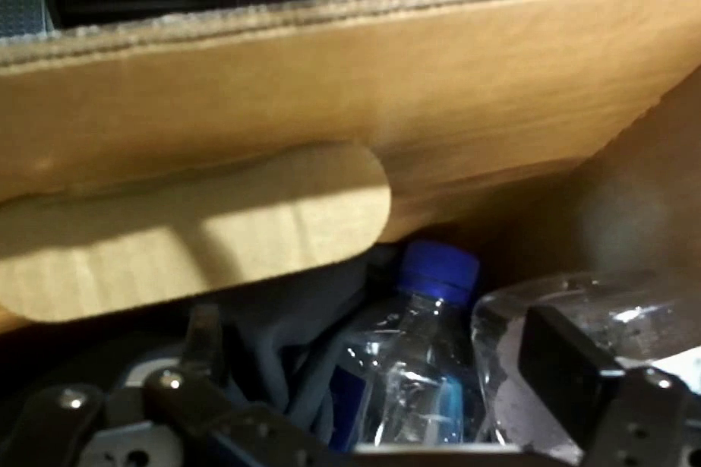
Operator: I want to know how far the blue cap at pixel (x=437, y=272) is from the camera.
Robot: 21.8 cm
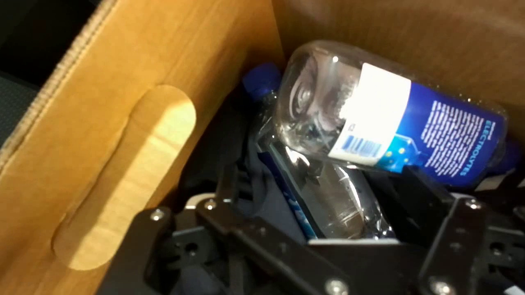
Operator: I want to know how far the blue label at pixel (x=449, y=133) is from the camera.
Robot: 16.6 cm
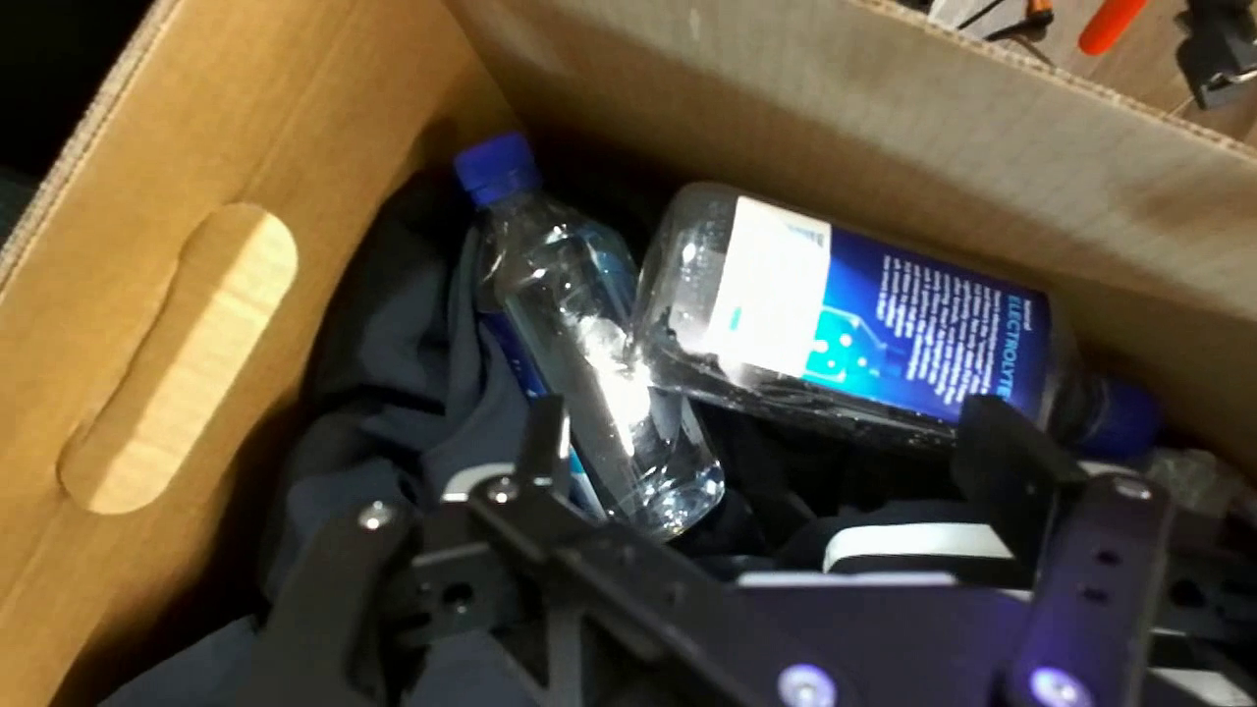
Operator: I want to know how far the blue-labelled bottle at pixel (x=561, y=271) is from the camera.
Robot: 27.9 cm
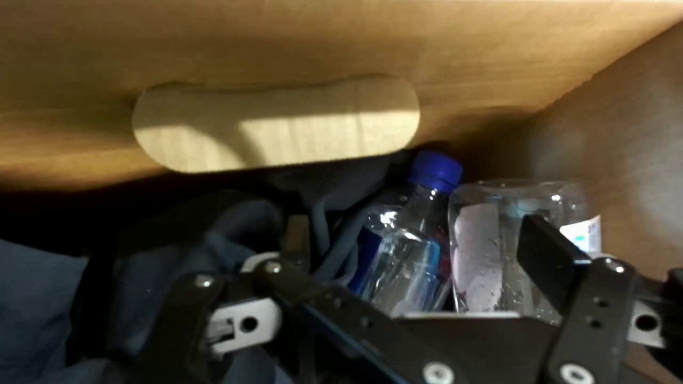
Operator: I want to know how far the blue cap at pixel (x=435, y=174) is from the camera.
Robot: 22.7 cm
